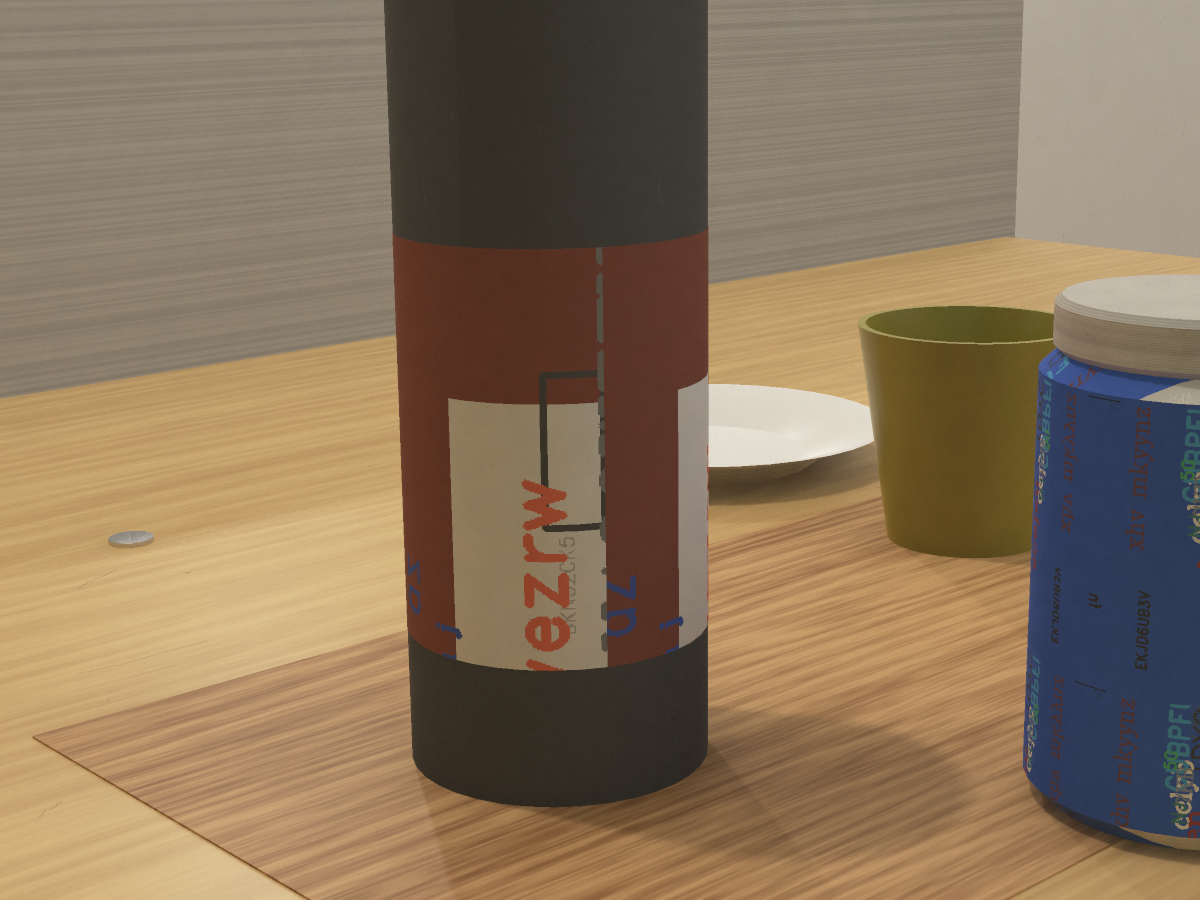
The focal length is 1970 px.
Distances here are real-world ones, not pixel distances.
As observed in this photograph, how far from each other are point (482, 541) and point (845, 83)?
1.05 meters

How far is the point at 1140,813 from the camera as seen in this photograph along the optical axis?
0.51 meters

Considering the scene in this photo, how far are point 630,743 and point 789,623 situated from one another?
0.16 m

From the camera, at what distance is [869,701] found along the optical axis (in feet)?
2.03

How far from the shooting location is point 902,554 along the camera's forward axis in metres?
0.77

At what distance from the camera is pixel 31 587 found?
0.75 m

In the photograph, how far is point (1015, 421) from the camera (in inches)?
29.44

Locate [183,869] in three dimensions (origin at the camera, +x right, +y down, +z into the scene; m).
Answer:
(-0.108, 0.109, 0.512)

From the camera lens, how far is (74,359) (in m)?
1.11

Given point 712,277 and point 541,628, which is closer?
point 541,628

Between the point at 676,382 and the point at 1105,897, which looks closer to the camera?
the point at 1105,897

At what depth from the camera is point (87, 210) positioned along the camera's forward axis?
1102 millimetres

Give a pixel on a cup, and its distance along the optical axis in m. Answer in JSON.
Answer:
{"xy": [956, 424], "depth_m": 0.749}

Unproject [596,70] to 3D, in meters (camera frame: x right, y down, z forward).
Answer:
(-0.001, -0.096, 0.499)

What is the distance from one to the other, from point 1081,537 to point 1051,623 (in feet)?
0.09

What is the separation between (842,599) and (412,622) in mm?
213

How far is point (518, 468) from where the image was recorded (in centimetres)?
52.2
